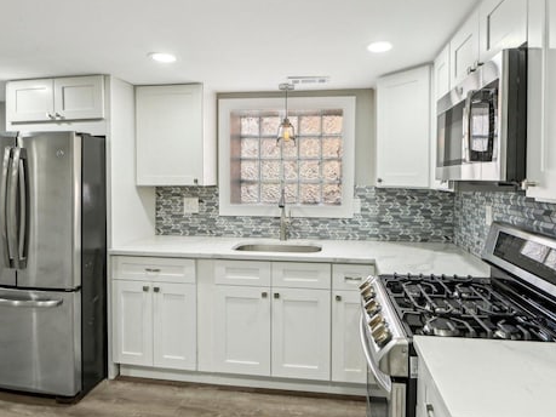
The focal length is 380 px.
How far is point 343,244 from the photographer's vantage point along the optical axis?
9.47 feet

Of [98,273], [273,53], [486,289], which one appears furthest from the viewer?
[98,273]

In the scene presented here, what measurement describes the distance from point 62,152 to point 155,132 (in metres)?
0.73

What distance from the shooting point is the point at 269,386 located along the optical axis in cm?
261

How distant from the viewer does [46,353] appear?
247 cm

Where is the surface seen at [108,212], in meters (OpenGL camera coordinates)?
(-1.19, -0.03, -2.70)

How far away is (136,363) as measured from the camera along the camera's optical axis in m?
2.71

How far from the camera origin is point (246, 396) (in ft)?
8.33

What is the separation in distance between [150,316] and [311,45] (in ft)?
6.73

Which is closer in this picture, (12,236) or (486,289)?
(486,289)

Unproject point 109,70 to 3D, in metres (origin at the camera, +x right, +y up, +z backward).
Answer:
(-1.12, 0.92, -2.53)

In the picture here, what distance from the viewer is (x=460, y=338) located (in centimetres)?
114

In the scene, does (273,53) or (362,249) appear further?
(362,249)

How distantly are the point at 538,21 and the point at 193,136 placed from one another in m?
2.32

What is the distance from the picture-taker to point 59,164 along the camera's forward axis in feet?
7.81

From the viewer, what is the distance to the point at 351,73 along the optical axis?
2.55 m

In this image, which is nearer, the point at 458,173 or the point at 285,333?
the point at 458,173

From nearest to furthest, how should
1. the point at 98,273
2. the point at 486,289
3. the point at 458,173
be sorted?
the point at 458,173 < the point at 486,289 < the point at 98,273

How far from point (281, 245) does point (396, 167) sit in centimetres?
107

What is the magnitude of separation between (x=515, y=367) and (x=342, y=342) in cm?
157

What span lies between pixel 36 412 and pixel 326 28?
9.05 ft

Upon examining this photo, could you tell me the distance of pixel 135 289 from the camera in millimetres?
2689

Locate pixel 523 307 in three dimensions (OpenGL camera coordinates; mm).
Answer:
(939, -375, -1442)
